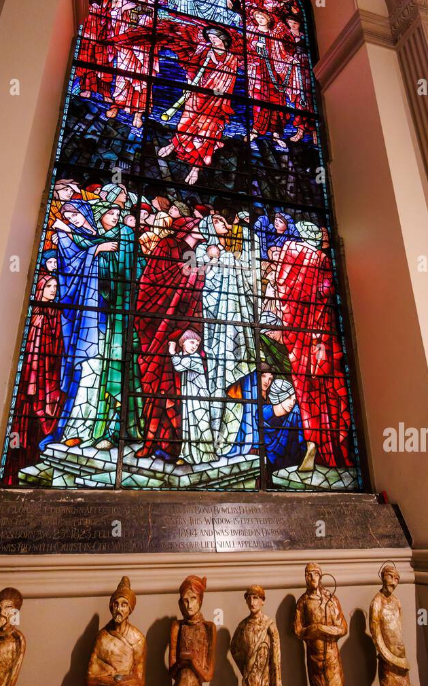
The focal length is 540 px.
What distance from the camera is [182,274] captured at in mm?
4128

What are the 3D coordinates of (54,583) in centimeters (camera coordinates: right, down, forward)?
(-79, 118, 278)

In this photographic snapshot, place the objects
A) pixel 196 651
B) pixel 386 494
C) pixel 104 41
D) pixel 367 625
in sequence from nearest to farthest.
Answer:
pixel 196 651 < pixel 367 625 < pixel 386 494 < pixel 104 41

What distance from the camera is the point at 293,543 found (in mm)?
3295

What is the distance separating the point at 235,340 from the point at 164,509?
1.37 meters

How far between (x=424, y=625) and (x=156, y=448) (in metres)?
1.91

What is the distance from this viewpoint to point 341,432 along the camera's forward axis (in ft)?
13.6

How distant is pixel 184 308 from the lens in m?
4.03

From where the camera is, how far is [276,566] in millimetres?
3134

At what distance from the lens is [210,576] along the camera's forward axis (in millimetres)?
3009

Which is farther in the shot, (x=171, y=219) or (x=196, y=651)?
(x=171, y=219)

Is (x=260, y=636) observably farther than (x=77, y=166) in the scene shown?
No

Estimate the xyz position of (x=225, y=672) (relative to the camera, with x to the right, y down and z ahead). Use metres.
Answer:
(0.06, 1.69, 2.92)

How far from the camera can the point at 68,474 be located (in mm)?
3396

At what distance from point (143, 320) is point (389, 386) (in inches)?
72.9

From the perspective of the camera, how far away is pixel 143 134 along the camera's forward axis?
14.8ft

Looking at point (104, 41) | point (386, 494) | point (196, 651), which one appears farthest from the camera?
point (104, 41)

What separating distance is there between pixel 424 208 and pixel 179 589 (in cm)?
315

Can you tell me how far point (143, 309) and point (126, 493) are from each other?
1.28 meters

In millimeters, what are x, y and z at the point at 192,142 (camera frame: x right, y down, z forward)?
(-192, -1798, 4665)

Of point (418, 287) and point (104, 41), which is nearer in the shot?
point (418, 287)

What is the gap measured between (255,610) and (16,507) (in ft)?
4.49

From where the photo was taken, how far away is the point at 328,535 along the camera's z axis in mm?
3398
